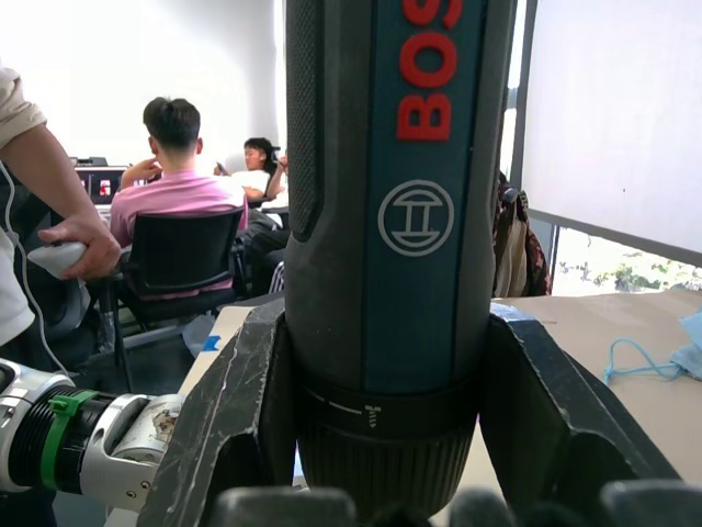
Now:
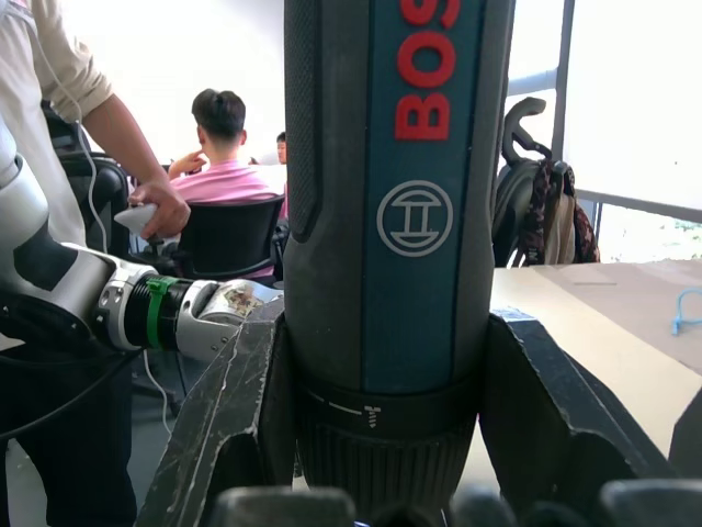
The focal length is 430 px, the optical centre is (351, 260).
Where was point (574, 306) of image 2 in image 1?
hidden
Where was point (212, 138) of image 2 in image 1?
[164, 148]
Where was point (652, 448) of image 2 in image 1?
on the gripper
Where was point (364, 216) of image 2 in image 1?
moved
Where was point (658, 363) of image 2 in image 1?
hidden
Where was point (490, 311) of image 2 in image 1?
on the gripper
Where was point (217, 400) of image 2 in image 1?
on the gripper
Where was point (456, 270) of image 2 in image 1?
on the gripper
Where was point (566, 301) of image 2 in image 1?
hidden
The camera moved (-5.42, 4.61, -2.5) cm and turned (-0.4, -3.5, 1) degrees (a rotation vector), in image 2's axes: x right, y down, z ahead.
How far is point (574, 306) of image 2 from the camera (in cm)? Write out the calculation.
Match in image 1: hidden, so can't triangulate
Depth ≈ 55.4 cm
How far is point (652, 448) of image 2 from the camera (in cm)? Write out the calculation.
Match in image 1: it moves with the camera, so can't triangulate
Depth ≈ 5.7 cm
